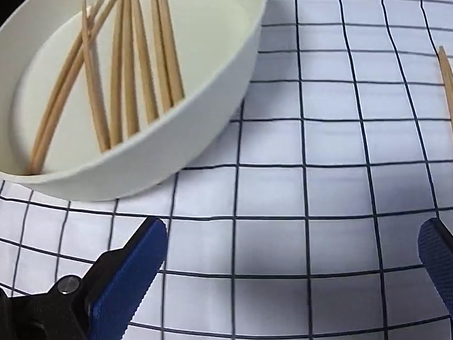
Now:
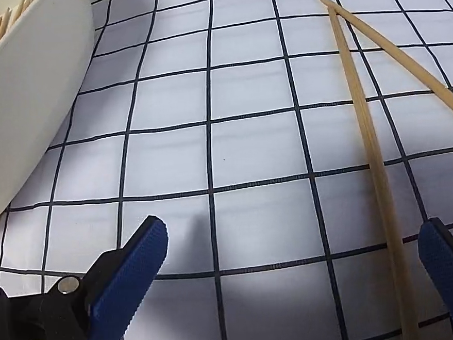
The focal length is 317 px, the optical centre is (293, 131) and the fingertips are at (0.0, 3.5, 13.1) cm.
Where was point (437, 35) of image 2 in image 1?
out of view
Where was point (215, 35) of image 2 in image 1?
[349, 56]
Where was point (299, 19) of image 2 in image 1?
[406, 54]
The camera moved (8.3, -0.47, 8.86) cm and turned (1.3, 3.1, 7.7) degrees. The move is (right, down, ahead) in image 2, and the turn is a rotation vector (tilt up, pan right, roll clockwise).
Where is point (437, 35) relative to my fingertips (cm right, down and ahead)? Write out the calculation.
Same point in image 1: out of view, so can't triangulate
Estimated depth ~ 20.1 cm
Right of the camera ~ 10.2 cm
Down from the camera ~ -6.8 cm
Offset = (right, down, depth) - fingertips = (10.2, -6.8, 20.1) - (0.0, 3.5, 13.1) = (10.2, -10.3, 7.0) cm
If I closed now, would that point be between the fingertips? no
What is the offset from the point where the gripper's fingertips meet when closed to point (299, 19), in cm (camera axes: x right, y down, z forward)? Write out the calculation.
Same point in image 1: (406, 54)
Lens distortion: too large to triangulate
Estimated depth ~ 20.9 cm
Right of the camera ~ 0.4 cm
Down from the camera ~ -7.7 cm
Offset = (right, down, depth) - fingertips = (0.4, -7.7, 20.9) - (0.0, 3.5, 13.1) = (0.4, -11.2, 7.8) cm
If I closed now, would that point be between the fingertips? no
